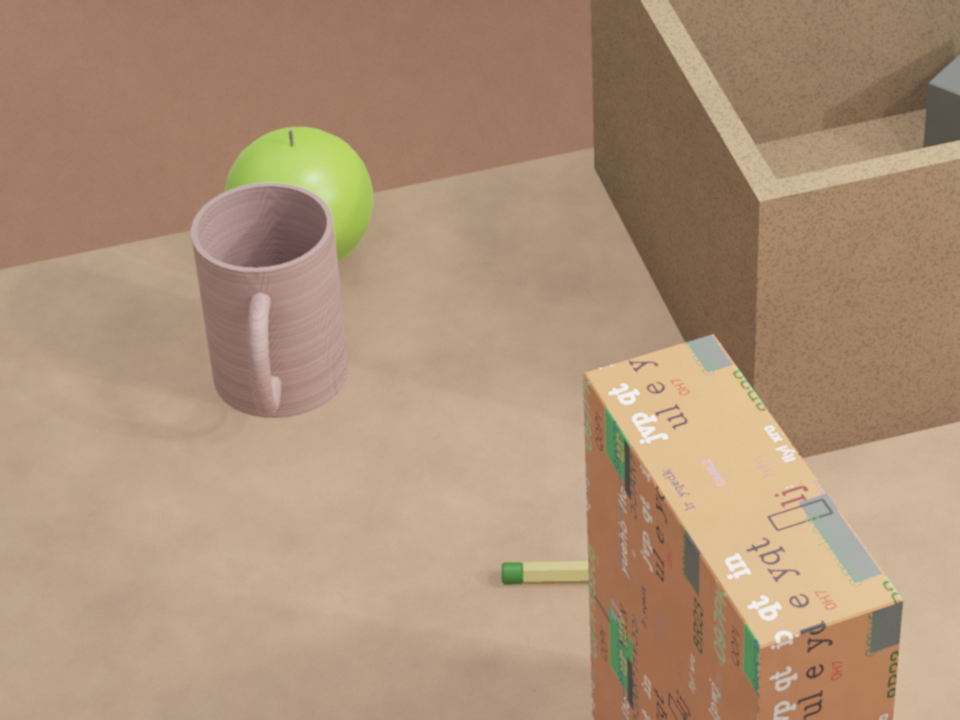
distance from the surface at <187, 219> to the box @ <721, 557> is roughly 6.5 ft
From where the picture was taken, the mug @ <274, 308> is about 4.3 ft away.
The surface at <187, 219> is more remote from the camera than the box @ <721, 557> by 6.3 ft.
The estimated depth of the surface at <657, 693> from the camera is 3.6 ft.
